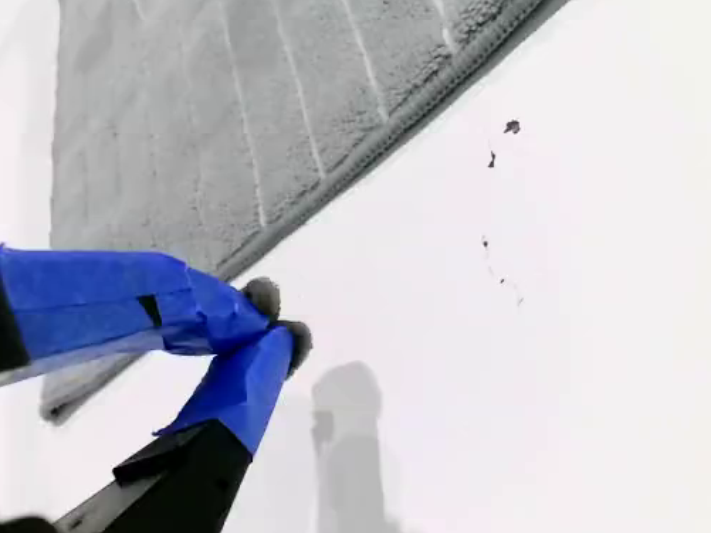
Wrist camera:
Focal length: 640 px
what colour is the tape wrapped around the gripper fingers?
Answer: the tape on the gripper fingers is blue.
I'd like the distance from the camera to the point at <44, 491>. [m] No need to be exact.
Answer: 0.23 m
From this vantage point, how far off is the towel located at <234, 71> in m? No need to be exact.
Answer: 0.22 m
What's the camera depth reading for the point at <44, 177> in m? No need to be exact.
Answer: 0.32 m
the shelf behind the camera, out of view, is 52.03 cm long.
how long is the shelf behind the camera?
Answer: the shelf is 52.03 cm long.
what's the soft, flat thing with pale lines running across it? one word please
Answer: towel
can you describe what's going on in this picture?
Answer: a gripper with blue-wrapped fingers reaches in from the lower left over a white surface. a grey striped cloth lies across the upper left, and there are a few small dark marks on the right. the gripper looks closed, and there's a soft shadow near the bottom.
